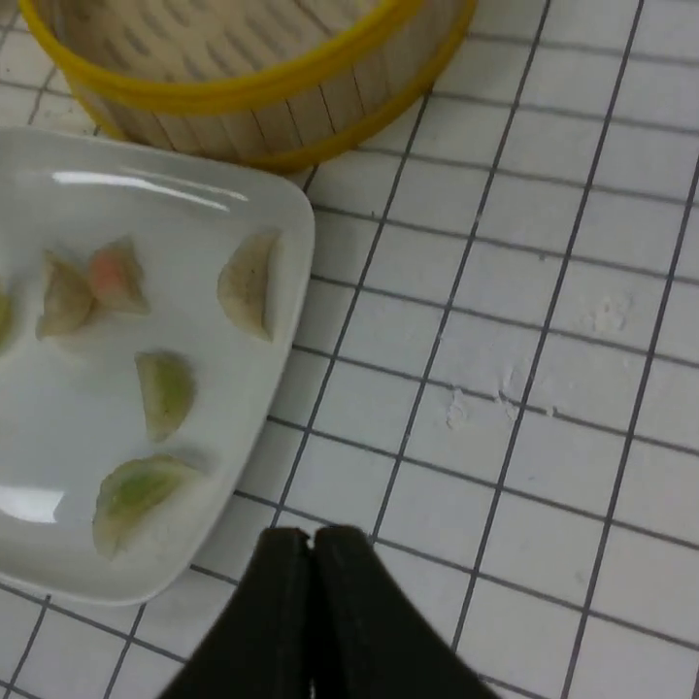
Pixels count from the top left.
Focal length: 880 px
> What's the physical length of the green dumpling @ <138, 486>?
A. 5 cm
B. 10 cm
A
> For this image, determine the depth of the basket @ <254, 83>.
A. 23 cm
B. 13 cm
C. 43 cm
C
> check: width of the green dumpling @ <138, 486> < 7 cm?
A. No
B. Yes
B
> distance from the basket @ <254, 83> to the plate @ <48, 190>?
A. 35 cm
B. 76 cm
C. 16 cm
D. 7 cm
C
> Tell me how far into the scene the plate @ <48, 190> sits, measured from the camera.
A. 103 cm
B. 203 cm
C. 52 cm
D. 399 cm
C
